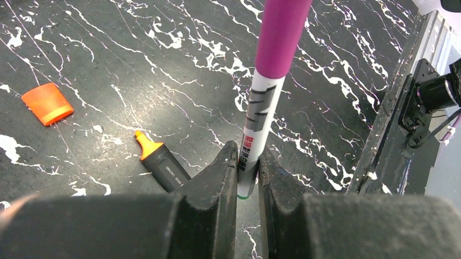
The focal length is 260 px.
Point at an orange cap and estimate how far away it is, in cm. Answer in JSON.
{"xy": [45, 101], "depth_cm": 23.3}
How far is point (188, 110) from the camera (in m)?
0.31
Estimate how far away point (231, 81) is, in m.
0.34
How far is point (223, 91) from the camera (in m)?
0.33
